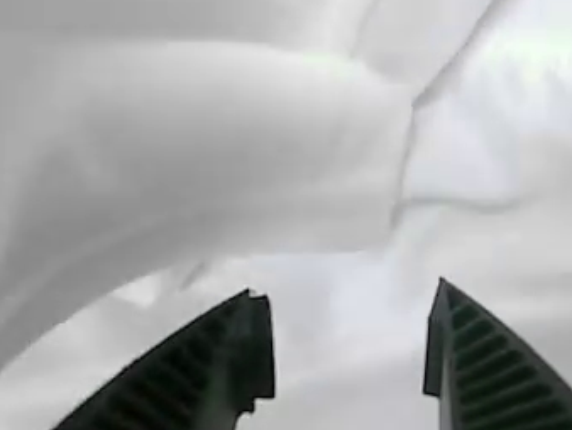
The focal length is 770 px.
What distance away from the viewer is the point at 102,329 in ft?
0.568

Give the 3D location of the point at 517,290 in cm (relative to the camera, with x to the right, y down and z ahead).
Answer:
(4.9, 1.6, 16.0)

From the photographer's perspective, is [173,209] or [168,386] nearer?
[168,386]

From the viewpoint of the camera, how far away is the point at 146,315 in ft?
0.564

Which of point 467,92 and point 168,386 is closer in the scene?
point 168,386

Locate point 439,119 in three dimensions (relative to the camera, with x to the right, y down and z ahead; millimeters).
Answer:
(30, -19, 151)

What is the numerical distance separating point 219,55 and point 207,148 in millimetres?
19

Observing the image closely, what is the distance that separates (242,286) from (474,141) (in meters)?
0.058

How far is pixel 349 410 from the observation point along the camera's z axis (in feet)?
0.571

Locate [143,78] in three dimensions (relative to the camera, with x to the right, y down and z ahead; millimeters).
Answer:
(-29, -27, 156)

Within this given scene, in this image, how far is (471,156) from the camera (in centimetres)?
15.2

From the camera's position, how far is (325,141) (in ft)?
0.508

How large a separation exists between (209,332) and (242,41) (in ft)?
0.196

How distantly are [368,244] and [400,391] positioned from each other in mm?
36

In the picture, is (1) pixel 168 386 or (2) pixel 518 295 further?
(2) pixel 518 295

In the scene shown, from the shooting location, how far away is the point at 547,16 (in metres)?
0.143

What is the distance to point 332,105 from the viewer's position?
15.3 centimetres

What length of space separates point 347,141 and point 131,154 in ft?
0.148

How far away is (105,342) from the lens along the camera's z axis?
17.3 centimetres

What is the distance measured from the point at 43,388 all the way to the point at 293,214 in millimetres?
71

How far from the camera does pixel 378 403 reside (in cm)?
17.3
